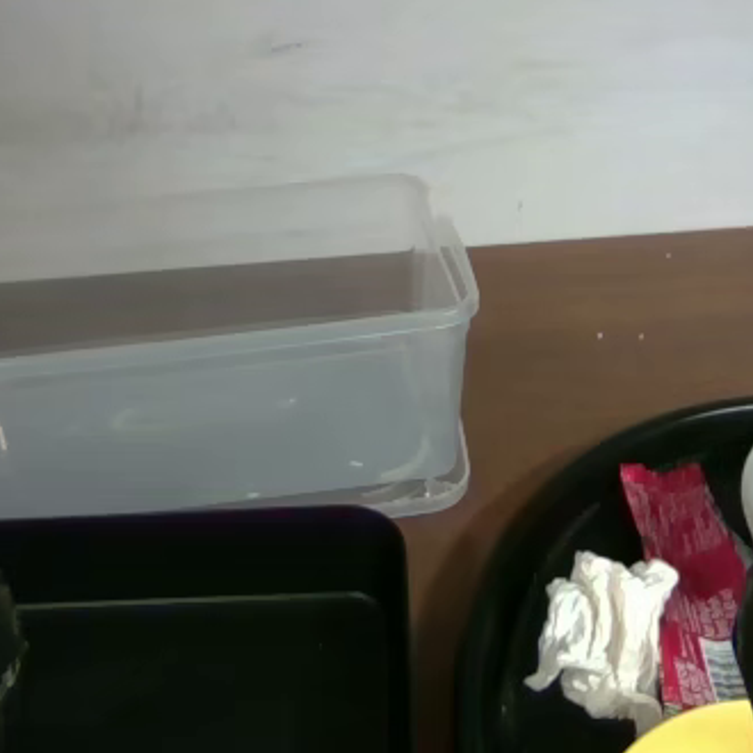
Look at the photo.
Which of the white tissue and the red snack wrapper is the closer one to the gripper's fingertips?
the white tissue
Express, in the camera's frame, the shift needed to bring the red snack wrapper near (671,507) to the location of the round black tray near (514,719): left/right, up/down, forward/back.
left 0.083 m; down 0.059 m; back 0.071 m
